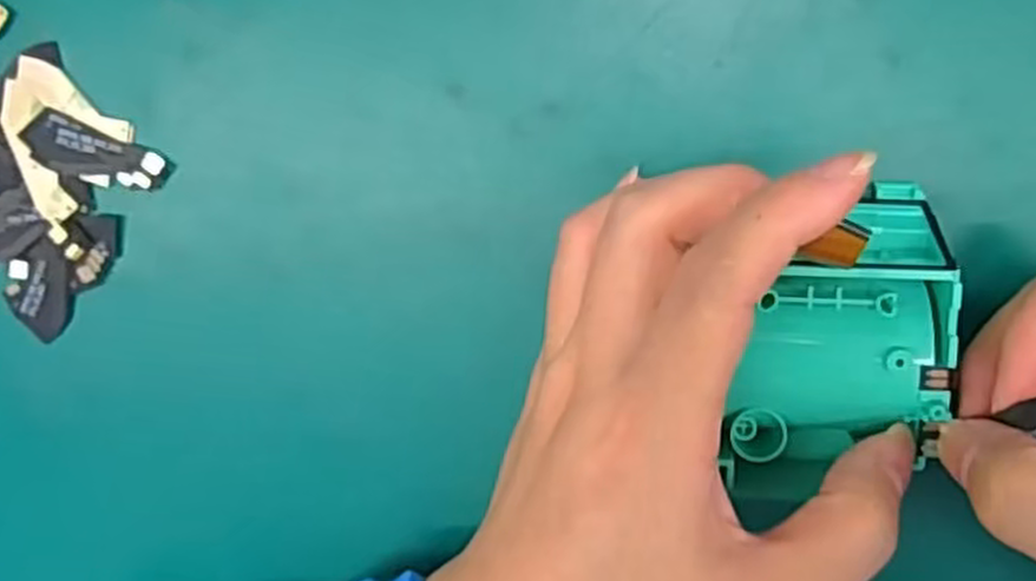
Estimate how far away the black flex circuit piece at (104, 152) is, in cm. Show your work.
Opposite edges: (24, 130), (163, 185)
Physical size ≈ 4.4 cm
Size in the image = sqrt((163 - 24)^2 + (185 - 130)^2) = 149 px
Focal length ≈ 900 px
Depth = focal length * physical size / size in the image = 900 * 4.4 / 149 = 26.6 cm
